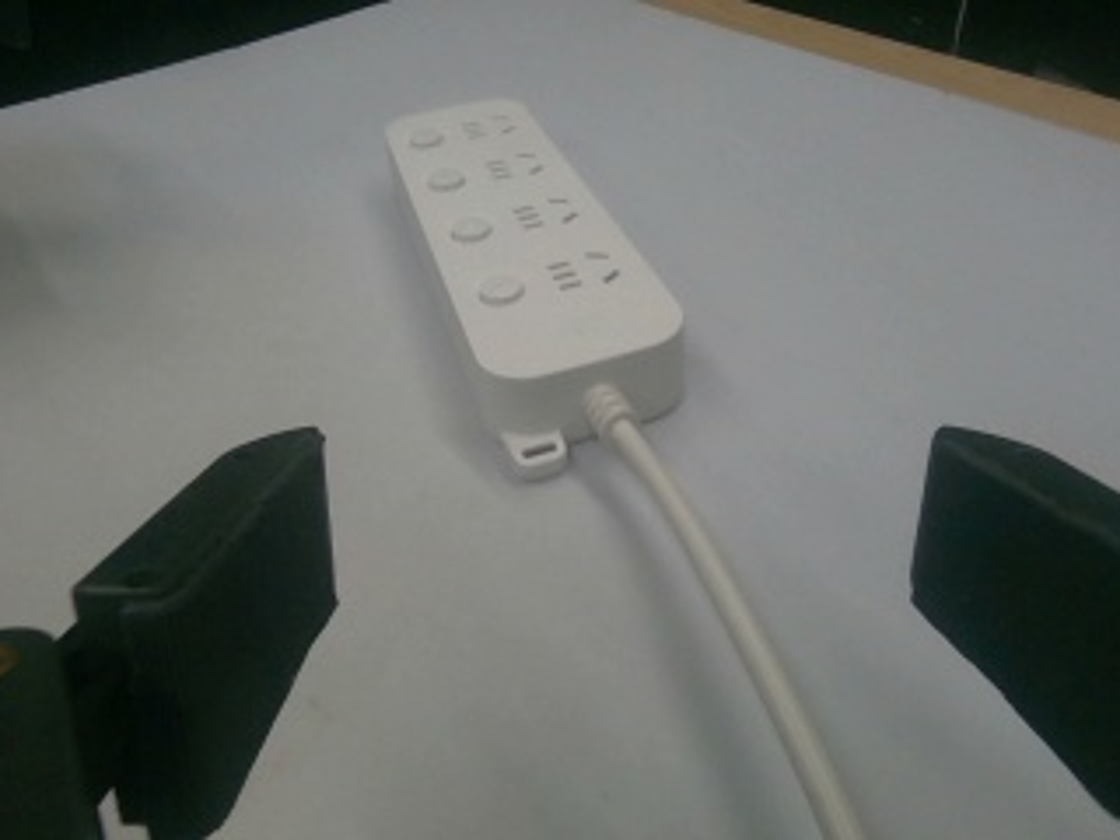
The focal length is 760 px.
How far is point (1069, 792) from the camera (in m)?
0.161
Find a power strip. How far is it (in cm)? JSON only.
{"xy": [533, 257], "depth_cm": 26.2}
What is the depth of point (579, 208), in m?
0.283
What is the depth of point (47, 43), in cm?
53.9
